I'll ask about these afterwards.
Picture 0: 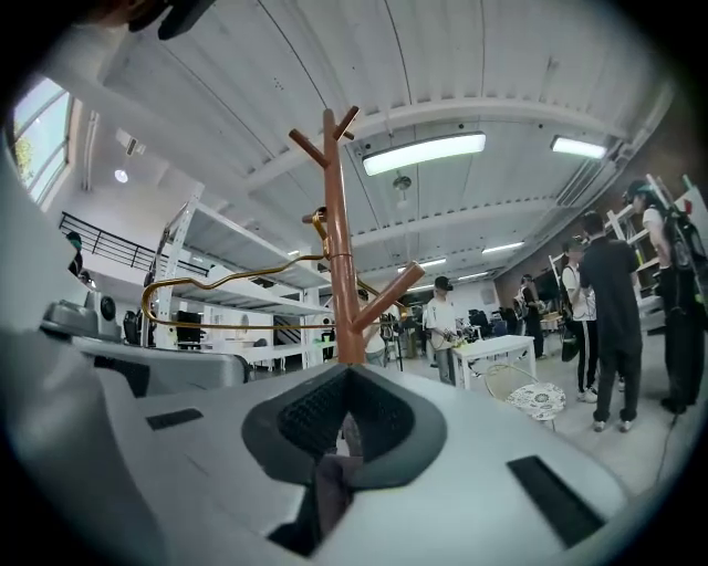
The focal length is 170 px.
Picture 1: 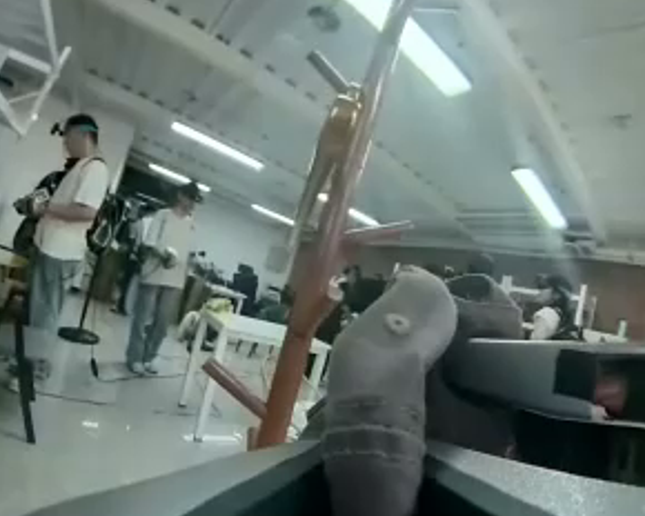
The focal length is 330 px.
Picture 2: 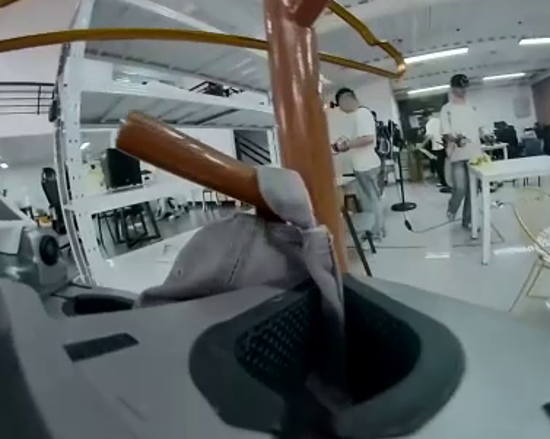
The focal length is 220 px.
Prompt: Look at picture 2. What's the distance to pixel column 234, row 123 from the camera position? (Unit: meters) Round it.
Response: 1.8m from the camera.

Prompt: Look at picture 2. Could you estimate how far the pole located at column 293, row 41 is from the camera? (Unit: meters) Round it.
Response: I'd estimate 0.1m.

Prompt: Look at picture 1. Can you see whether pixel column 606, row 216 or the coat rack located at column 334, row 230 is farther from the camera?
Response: Pixel column 606, row 216 is further away.

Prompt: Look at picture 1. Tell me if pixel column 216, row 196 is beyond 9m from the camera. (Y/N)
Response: N

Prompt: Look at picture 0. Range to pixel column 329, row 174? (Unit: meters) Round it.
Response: 0.3m.

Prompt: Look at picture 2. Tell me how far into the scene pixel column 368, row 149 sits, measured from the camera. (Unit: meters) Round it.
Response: 1.8m from the camera.

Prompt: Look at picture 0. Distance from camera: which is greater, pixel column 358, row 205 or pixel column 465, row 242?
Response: Looks like pixel column 465, row 242.

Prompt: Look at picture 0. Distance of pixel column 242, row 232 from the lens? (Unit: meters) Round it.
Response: The camera is 1.1m from pixel column 242, row 232.

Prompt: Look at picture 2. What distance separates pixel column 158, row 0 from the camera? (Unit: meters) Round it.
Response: The camera is 1.7m from pixel column 158, row 0.

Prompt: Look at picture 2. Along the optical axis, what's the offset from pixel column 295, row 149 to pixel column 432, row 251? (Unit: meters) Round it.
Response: I'd say 1.6m.

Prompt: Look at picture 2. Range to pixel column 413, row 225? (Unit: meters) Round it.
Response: The camera is 2.4m from pixel column 413, row 225.

